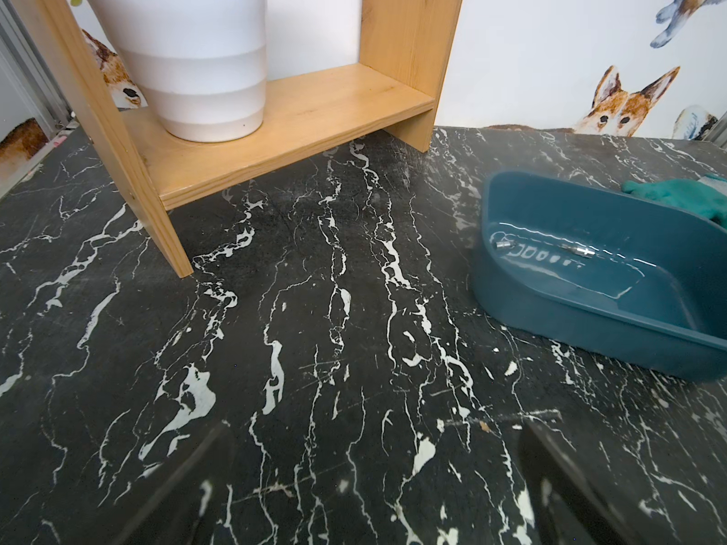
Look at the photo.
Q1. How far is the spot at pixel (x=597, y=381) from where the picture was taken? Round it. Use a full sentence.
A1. From the viewpoint of this photo, the spot at pixel (x=597, y=381) is 24 centimeters away.

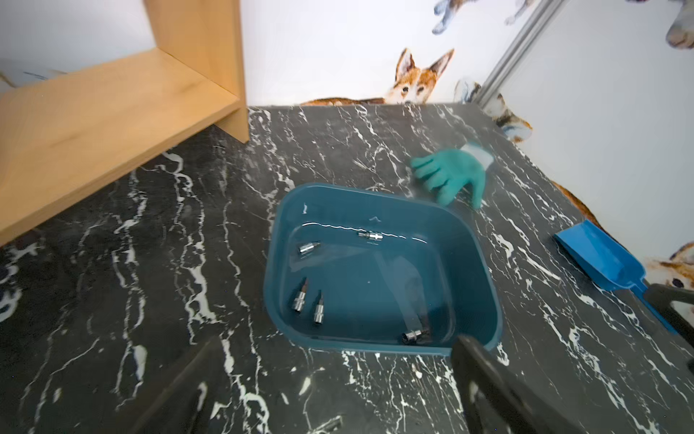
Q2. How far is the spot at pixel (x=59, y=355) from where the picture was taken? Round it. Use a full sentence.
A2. From the viewpoint of this photo, the spot at pixel (x=59, y=355) is 20 centimeters away.

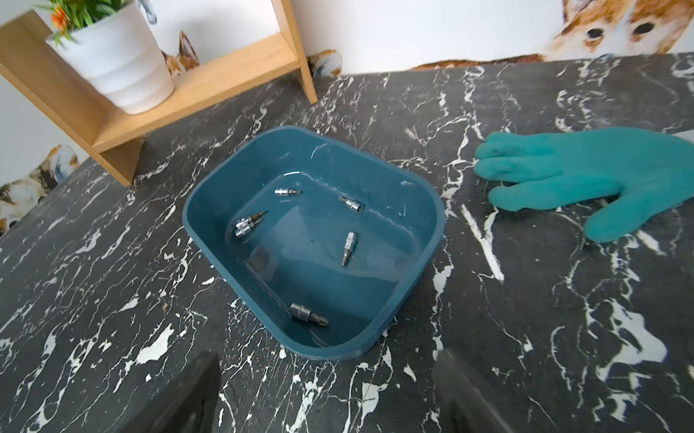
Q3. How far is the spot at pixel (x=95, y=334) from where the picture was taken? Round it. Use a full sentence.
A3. From the viewpoint of this photo, the spot at pixel (x=95, y=334) is 28 centimeters away.

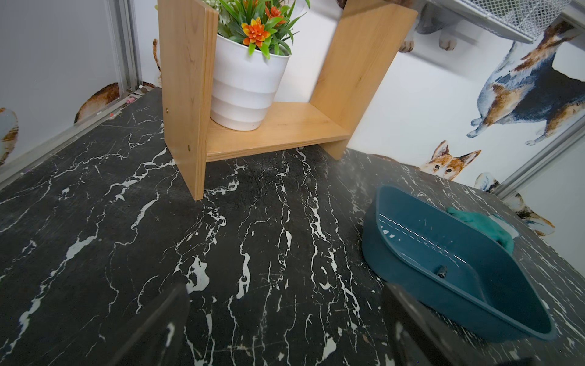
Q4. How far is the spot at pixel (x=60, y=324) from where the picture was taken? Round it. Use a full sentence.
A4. From the viewpoint of this photo, the spot at pixel (x=60, y=324) is 17 centimeters away.

